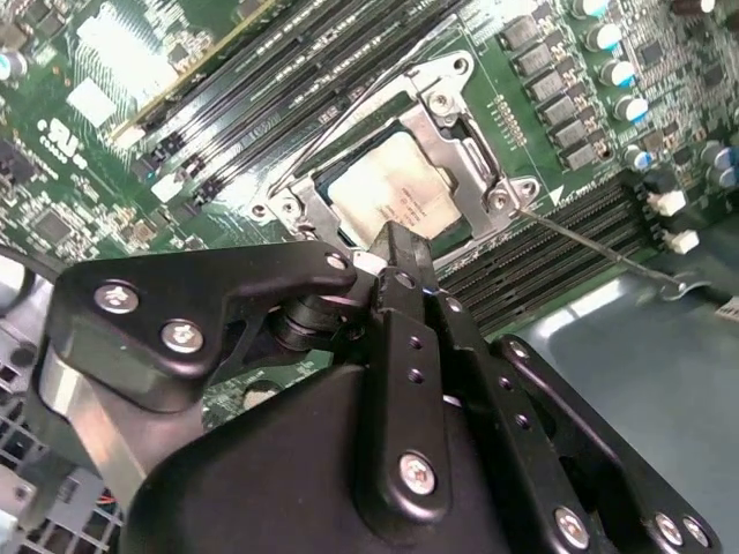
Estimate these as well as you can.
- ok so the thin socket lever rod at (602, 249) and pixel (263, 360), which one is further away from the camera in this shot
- The thin socket lever rod at (602, 249)
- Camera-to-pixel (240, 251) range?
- 10.0 centimeters
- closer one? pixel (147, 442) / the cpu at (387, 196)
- Pixel (147, 442)
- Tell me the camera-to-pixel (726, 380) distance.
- 15.6 centimeters
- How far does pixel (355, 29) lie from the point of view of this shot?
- 15.6 centimeters
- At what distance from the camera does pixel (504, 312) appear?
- 21.5 centimeters
